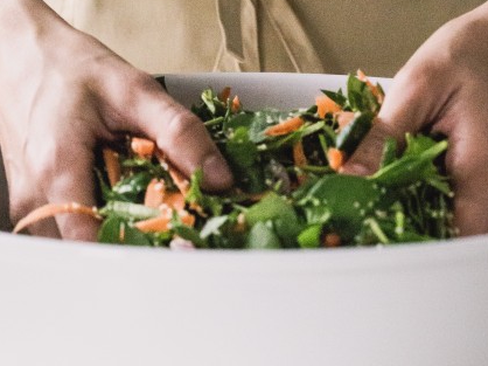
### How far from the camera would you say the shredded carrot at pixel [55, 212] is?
102.3 cm, roughly.

